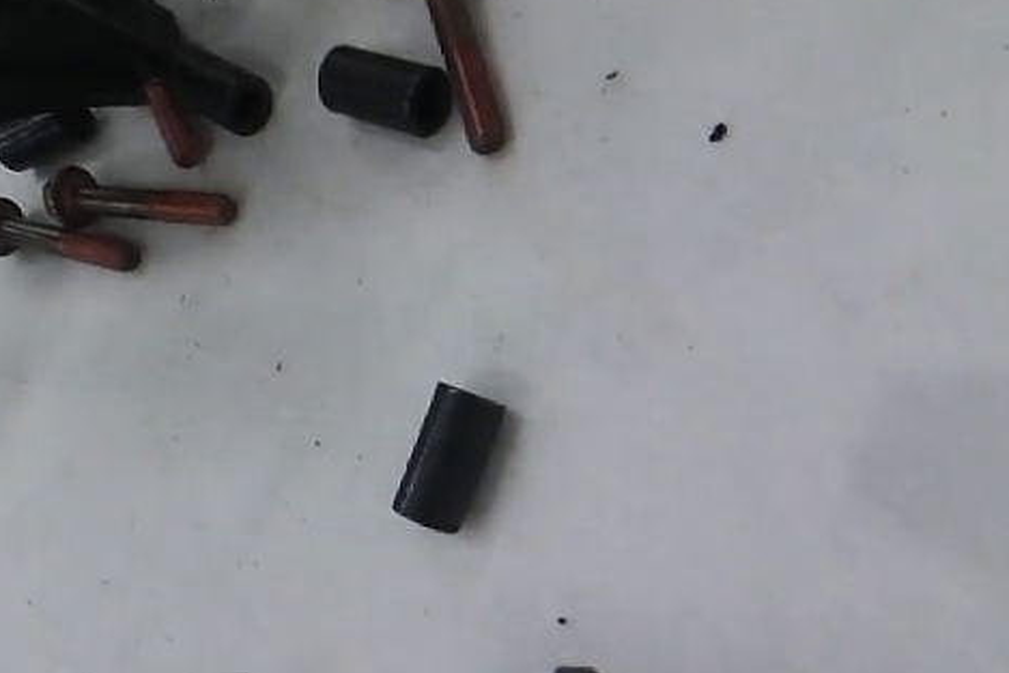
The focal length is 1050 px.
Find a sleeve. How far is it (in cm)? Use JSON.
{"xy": [450, 456], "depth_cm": 25.4}
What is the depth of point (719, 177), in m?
0.242
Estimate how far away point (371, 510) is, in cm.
28.4
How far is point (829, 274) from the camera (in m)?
0.226
